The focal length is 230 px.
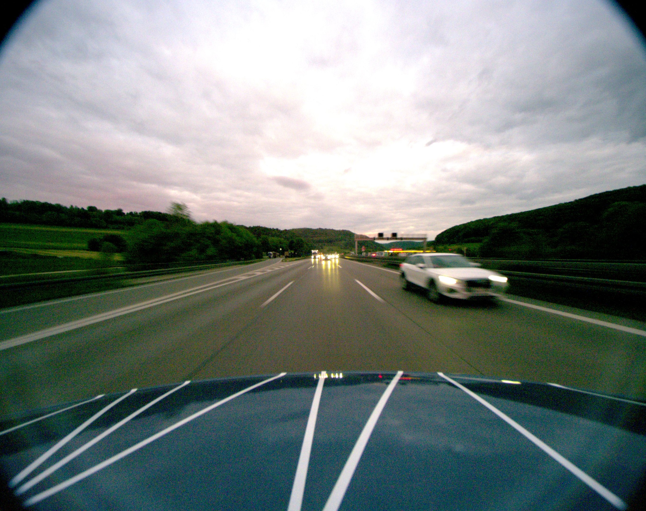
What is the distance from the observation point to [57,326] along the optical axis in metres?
5.87

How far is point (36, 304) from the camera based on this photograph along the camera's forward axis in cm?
876

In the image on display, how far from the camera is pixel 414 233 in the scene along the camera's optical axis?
62.3 metres

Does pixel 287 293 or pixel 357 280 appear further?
pixel 357 280

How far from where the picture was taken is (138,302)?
8858mm

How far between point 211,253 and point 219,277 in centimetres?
2498

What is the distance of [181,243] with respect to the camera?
40931 mm

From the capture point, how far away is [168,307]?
25.8ft

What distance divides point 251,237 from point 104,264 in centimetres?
5092

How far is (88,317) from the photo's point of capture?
6.75 m

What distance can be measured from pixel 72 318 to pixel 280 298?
616 cm

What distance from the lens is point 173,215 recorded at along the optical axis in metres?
53.5

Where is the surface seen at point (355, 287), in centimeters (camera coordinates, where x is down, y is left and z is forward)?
(138, -147, 1056)

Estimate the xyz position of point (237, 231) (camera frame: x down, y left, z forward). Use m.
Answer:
(-6.44, 20.90, 54.62)

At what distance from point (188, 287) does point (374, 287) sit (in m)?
10.7

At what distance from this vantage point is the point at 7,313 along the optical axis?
7.46 metres

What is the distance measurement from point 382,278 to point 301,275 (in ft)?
24.5

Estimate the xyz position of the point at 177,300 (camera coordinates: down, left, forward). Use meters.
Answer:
(1.71, 5.90, 9.13)

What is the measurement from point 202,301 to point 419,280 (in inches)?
363

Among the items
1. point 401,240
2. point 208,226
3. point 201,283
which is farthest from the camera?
point 401,240

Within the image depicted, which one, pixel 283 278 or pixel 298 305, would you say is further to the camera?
pixel 283 278

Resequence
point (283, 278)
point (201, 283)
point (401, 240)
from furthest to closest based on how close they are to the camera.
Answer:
point (401, 240) → point (283, 278) → point (201, 283)

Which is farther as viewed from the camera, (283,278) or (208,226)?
(208,226)
